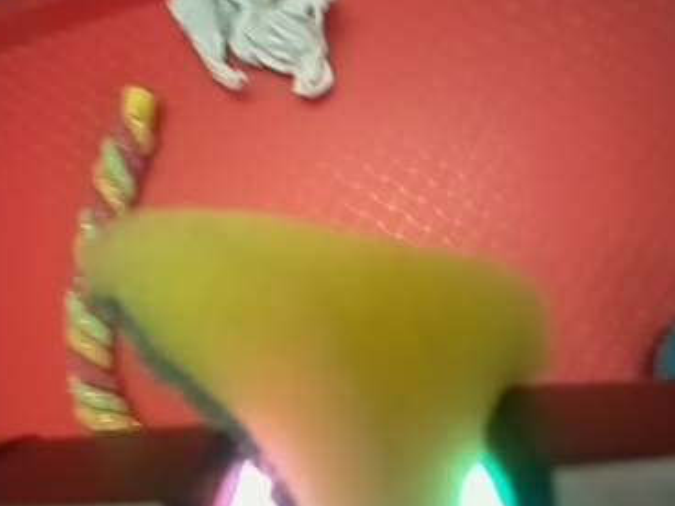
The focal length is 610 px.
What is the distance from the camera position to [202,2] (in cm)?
24.0

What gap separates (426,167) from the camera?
0.237 m

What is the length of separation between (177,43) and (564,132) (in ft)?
0.534

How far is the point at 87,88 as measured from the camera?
25.8 cm

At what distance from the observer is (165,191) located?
0.248 meters

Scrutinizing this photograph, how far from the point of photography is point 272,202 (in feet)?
0.798

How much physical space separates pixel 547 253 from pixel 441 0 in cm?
11.0

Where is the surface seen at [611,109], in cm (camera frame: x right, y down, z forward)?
(10.7, -5.6, 23.1)

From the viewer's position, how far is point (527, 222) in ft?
0.757

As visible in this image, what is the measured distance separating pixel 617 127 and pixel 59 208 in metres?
0.229

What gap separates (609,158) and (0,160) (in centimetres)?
25.3

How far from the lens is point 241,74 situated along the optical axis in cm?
24.3

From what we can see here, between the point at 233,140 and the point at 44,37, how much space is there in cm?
10.0

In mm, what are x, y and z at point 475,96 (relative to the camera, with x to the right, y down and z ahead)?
(55, -62, 237)

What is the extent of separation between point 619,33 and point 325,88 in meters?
0.119

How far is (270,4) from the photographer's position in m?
0.238

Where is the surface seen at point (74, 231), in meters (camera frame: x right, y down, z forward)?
(-0.110, -0.009, 0.253)

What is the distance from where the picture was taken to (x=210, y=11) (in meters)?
0.241
